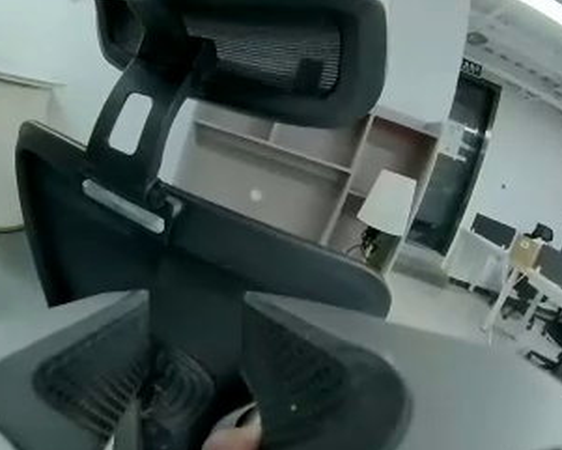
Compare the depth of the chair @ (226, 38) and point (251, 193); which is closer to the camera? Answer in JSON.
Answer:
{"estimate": "chair @ (226, 38)"}
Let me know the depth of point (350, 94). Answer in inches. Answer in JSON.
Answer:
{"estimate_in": 9.1}
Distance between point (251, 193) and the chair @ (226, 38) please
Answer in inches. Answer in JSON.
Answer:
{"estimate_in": 37.6}
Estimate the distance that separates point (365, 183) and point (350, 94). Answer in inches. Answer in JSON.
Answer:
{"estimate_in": 33.8}
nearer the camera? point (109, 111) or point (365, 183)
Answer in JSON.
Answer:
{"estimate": "point (109, 111)"}
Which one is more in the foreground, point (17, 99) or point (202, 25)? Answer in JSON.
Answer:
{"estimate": "point (202, 25)"}
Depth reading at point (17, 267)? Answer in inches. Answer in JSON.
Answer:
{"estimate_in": 32.7}
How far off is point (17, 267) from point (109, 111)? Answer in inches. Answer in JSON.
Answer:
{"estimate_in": 45.4}
